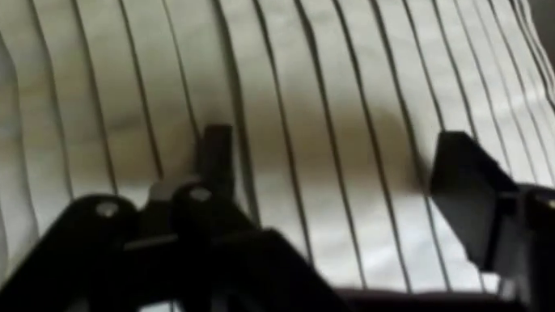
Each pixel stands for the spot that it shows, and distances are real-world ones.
### Give an estimate of the distance between point (161, 25) and point (169, 220). Use a full sentence.
The segment joining point (161, 25) and point (169, 220) has a length of 8.4 cm.

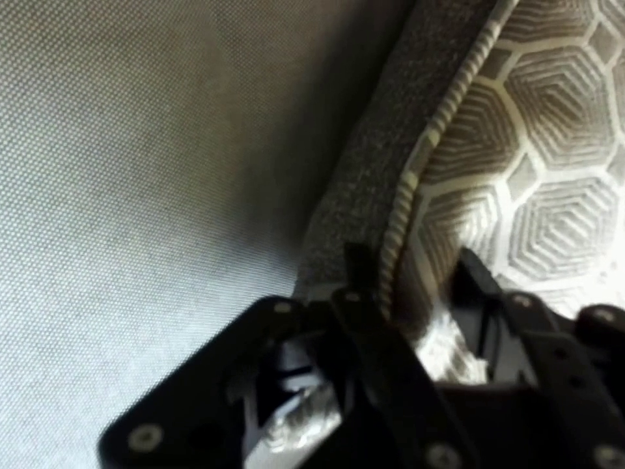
### Give an estimate of the distance between point (290, 150) and the couch at (36, 228). Use a full sentence.
The segment joining point (290, 150) and the couch at (36, 228) has a length of 11.1 cm.

